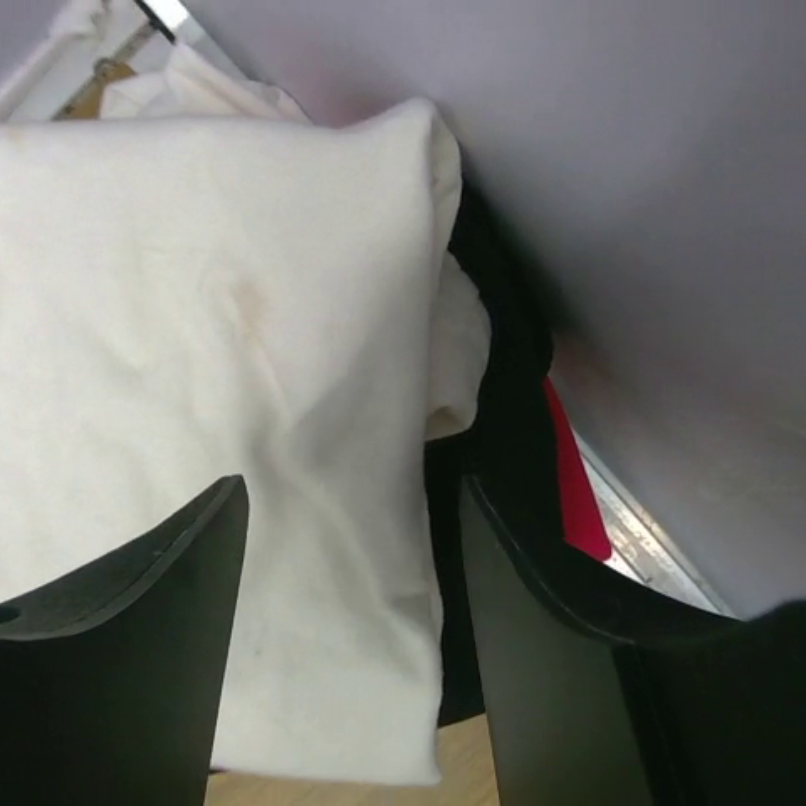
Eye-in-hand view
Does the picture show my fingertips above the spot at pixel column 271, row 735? Yes
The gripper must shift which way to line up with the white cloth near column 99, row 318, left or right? Left
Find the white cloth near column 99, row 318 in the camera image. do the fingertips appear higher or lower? Lower
